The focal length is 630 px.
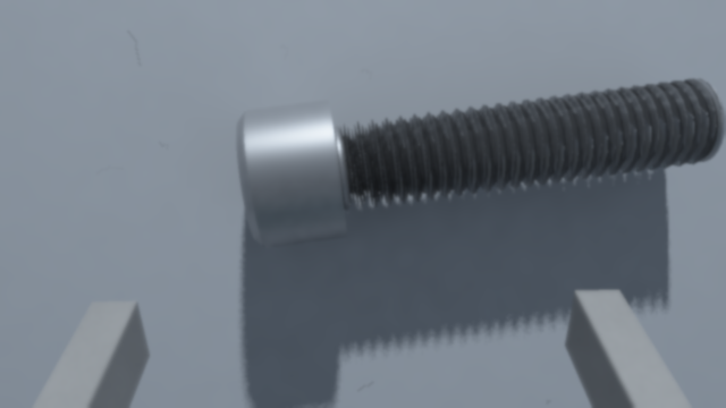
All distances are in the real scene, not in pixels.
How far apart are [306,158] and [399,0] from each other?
0.054 meters

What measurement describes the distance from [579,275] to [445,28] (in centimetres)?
7.1

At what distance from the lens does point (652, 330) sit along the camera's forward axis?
0.163m

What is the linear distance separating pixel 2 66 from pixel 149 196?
4.6 cm

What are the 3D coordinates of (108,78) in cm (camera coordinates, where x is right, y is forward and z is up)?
(-6.2, 15.2, 3.0)

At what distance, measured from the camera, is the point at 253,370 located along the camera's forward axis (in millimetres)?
158

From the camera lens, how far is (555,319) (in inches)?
6.37

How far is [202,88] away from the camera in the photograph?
0.154 meters

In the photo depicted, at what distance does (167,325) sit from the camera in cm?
15.7

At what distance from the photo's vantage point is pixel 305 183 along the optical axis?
0.412 ft

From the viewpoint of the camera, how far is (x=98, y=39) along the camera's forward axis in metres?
0.152

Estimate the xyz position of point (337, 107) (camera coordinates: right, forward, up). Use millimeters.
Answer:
(-6, 156, 24)

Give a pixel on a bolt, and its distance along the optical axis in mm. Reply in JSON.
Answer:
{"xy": [459, 151], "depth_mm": 135}

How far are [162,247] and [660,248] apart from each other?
0.126 m

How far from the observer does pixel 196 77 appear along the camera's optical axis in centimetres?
15.4
